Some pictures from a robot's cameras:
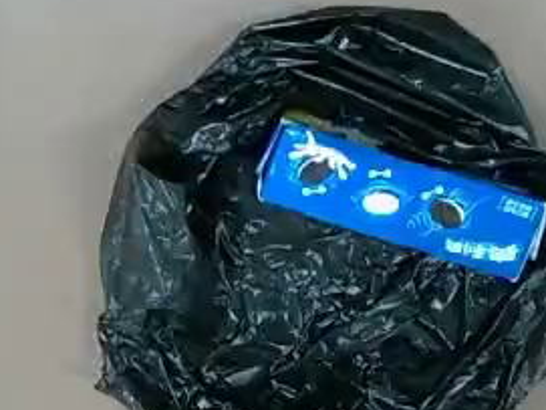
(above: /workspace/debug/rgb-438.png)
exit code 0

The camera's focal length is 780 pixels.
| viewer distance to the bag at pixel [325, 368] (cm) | 57.1 |
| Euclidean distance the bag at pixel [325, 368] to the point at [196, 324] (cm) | 10.0 |
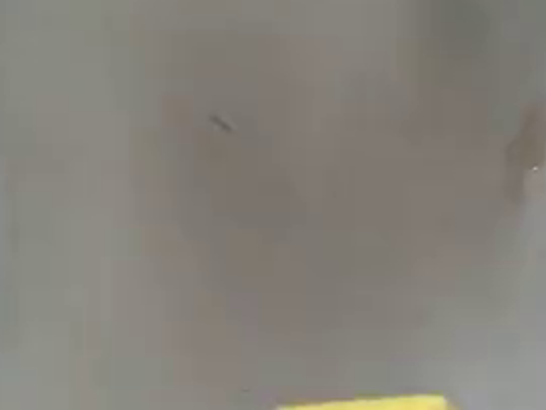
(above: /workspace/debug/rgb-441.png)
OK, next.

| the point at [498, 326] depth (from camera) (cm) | 52.6 |
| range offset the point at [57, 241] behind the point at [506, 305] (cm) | 9.4 |
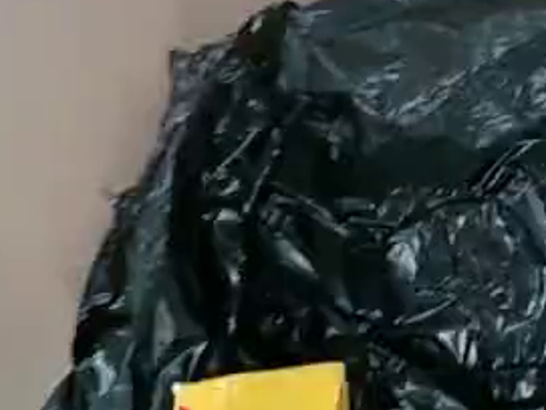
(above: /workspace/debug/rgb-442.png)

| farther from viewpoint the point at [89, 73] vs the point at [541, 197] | point at [89, 73] |
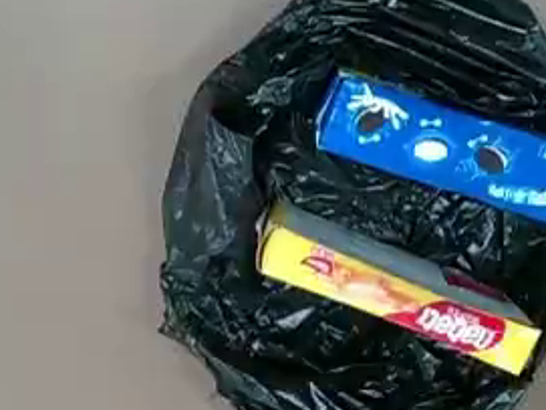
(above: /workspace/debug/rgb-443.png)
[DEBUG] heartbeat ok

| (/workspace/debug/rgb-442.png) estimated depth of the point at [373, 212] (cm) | 33.0 |
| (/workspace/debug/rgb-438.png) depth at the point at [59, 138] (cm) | 54.1 |
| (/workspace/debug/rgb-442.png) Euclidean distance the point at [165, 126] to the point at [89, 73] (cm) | 7.5 |
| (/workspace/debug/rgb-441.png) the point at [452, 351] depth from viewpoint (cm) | 54.1 |
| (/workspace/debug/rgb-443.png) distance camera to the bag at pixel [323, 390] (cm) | 59.1 |
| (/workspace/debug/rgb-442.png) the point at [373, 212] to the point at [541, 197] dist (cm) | 6.9 |
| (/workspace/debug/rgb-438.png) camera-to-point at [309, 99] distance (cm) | 49.9 |
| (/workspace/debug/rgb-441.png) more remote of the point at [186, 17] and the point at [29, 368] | point at [29, 368] |
